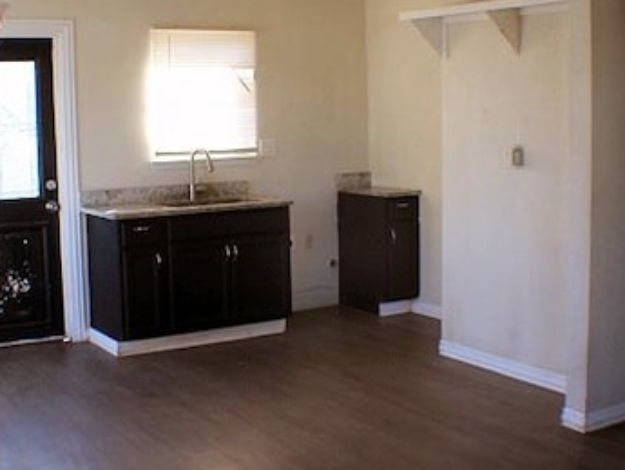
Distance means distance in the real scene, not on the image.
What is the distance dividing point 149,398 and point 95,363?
0.82 m

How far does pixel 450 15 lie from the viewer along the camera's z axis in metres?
4.85

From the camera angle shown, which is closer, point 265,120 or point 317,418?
point 317,418

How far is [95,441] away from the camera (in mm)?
4114

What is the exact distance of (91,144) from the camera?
5.87 m

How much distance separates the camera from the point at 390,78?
6589 millimetres

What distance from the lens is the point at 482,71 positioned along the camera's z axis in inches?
193

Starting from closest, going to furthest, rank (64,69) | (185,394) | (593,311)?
(593,311) → (185,394) → (64,69)

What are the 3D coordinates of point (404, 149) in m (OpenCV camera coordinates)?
(0.66, -0.61, 6.50)

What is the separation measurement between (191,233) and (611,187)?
266 cm

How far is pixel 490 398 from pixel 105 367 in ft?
7.25

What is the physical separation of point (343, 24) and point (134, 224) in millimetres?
2356

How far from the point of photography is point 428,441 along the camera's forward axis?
4013mm

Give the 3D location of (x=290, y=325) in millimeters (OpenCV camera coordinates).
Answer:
(-151, 617, 6271)

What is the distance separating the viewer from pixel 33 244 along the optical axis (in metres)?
5.80

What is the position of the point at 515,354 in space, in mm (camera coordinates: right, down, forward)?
(1080, 634, 4938)

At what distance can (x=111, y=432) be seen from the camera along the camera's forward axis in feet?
13.9

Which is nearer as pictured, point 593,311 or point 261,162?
point 593,311

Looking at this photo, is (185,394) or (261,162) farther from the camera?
(261,162)

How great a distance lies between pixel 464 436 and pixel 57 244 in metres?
3.05

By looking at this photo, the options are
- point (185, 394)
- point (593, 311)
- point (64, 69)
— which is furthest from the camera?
point (64, 69)

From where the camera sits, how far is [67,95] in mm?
5741

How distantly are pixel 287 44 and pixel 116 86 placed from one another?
52.1 inches
